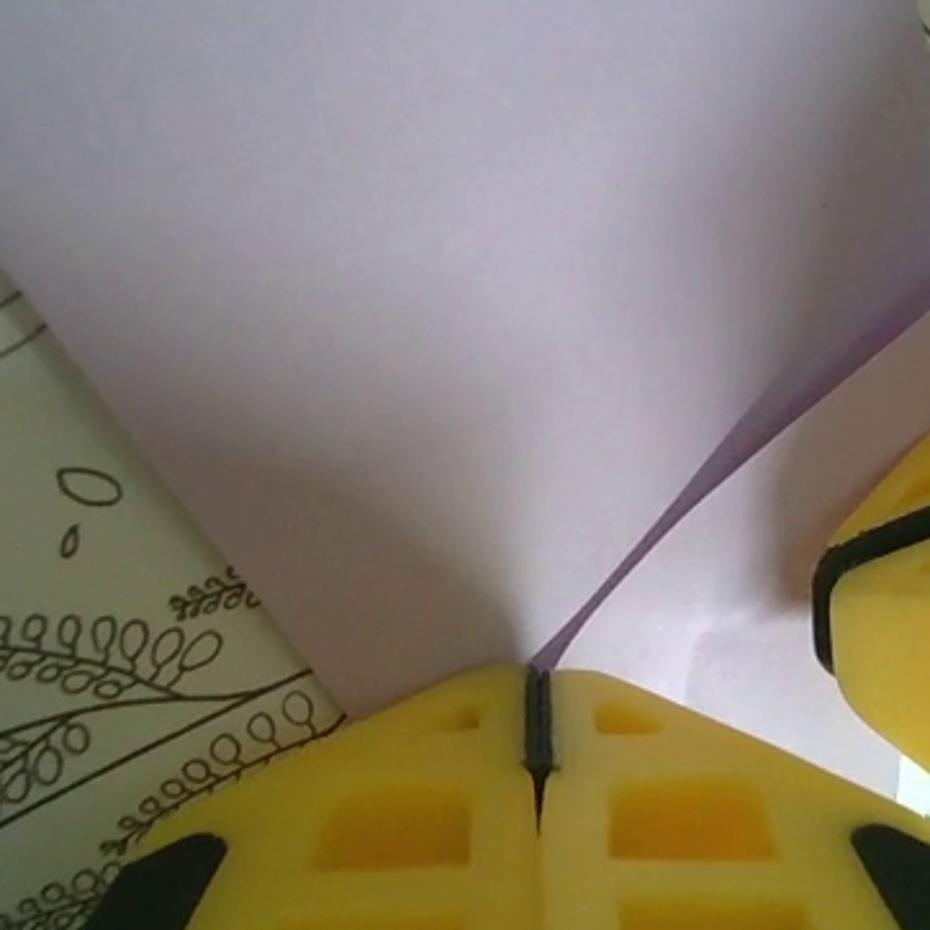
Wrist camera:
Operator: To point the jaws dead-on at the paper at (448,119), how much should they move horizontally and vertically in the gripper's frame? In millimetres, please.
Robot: 7 mm left and 53 mm up.
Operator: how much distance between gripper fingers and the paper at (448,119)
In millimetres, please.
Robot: ~55 mm.
